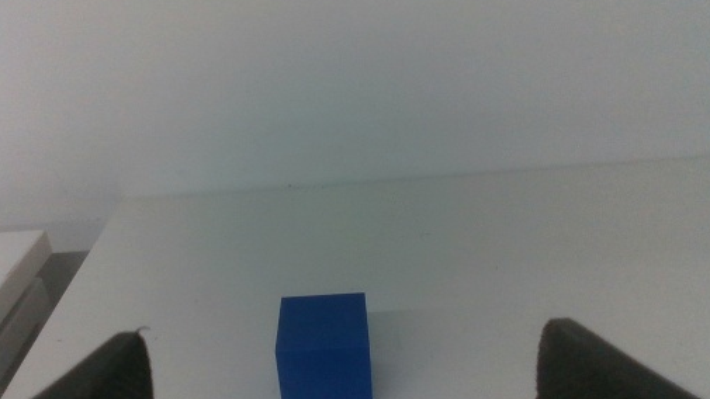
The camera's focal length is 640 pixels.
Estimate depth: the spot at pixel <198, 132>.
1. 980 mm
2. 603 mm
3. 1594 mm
2
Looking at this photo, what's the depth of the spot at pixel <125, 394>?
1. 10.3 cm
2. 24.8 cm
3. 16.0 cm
1
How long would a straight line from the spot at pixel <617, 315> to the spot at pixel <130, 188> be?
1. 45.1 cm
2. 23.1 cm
1
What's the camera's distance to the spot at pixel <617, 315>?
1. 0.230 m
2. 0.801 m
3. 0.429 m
3
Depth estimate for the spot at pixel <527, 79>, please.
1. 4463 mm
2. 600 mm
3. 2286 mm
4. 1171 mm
2
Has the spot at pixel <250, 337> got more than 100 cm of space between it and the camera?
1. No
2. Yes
1
